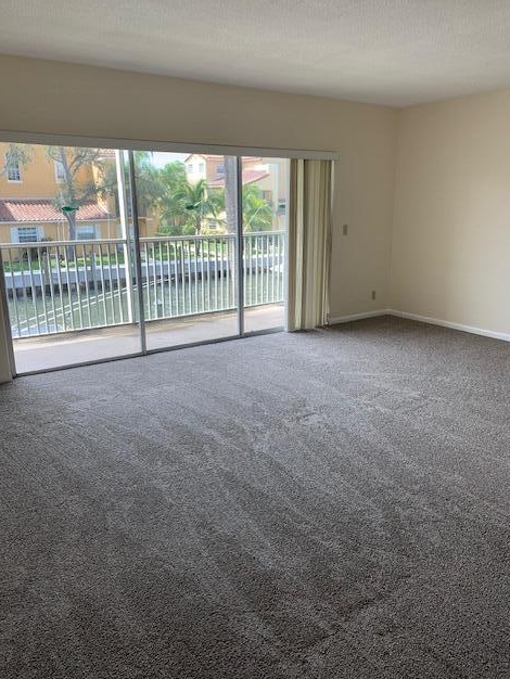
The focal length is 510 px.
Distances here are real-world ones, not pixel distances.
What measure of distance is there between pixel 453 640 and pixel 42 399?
3039 millimetres

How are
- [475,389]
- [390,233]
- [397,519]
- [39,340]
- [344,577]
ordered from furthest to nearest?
[390,233]
[39,340]
[475,389]
[397,519]
[344,577]

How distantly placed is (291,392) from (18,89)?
294 cm

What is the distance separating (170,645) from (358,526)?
3.20 feet

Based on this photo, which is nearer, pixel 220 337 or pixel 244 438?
pixel 244 438

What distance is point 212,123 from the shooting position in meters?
4.47

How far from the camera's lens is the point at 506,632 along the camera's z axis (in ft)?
5.63

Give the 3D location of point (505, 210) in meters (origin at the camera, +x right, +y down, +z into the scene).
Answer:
(2.43, -1.25, 4.91)

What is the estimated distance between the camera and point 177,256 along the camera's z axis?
18.4 feet

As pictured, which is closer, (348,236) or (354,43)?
(354,43)

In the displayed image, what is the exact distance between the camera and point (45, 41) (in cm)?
319

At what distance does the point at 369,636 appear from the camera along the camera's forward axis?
171 centimetres

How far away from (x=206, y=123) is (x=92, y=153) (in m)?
1.09

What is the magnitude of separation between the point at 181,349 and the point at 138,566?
3001 mm

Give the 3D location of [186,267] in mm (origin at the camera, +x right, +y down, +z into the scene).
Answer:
(-780, -816, 5710)

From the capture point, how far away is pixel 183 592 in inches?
74.6

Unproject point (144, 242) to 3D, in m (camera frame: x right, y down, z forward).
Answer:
(-1.15, -1.02, 5.28)

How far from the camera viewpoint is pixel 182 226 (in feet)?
18.3

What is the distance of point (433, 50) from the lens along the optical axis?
3.40 m

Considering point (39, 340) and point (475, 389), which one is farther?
point (39, 340)

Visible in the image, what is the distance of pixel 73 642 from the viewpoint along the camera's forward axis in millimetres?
1685

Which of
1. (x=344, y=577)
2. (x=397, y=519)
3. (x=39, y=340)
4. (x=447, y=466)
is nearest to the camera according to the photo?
(x=344, y=577)

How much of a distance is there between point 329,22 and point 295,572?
9.37 feet
